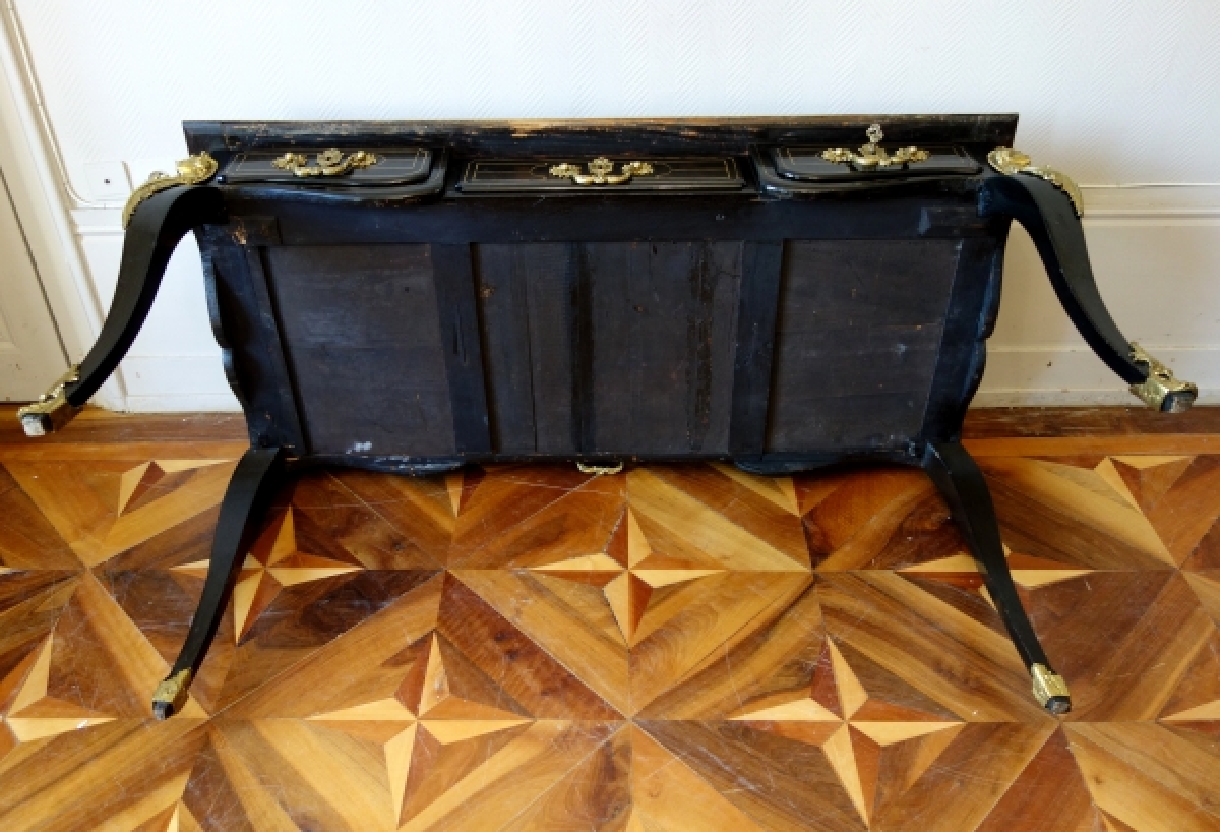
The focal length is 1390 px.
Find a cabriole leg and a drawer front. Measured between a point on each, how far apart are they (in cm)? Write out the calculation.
Cabriole leg: at (222, 566), depth ≈ 197.8 cm
Drawer front: at (600, 175), depth ≈ 192.7 cm
Offset in the image plane ≈ 77.0 cm
Depth offset = 197.8 - 192.7 = 5.1 cm
Straight-line distance = sqrt(offset in the image plane^2 + depth offset^2) = sqrt(77.0^2 + 5.1^2) = 77.2 cm
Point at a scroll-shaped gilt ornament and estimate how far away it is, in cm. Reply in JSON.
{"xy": [1048, 173], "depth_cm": 189.5}
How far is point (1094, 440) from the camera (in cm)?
236.4
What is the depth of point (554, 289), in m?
2.012
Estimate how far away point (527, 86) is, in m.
2.112
